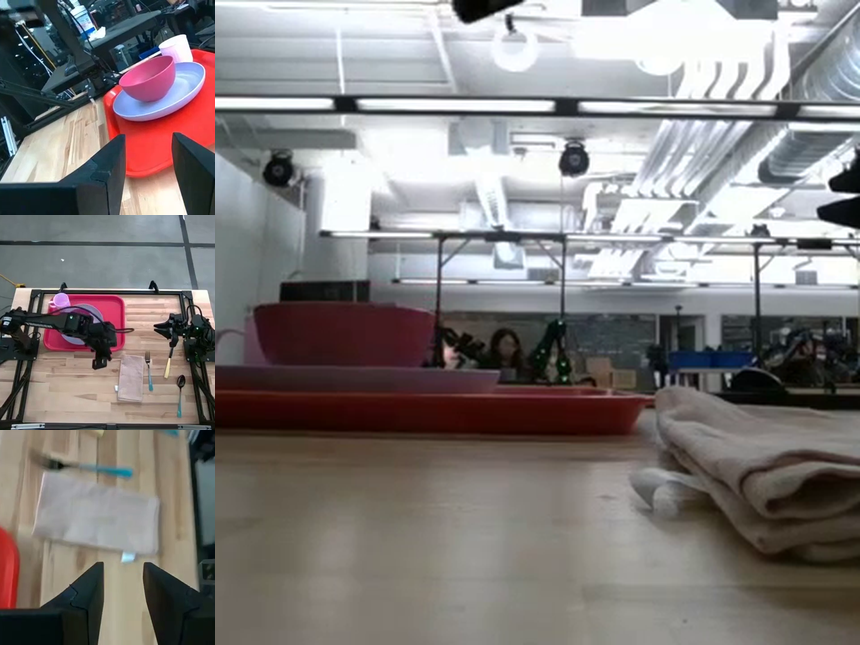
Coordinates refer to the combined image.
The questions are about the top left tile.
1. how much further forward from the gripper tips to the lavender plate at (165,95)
36.1 centimetres
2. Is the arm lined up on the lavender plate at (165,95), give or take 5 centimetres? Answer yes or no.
no
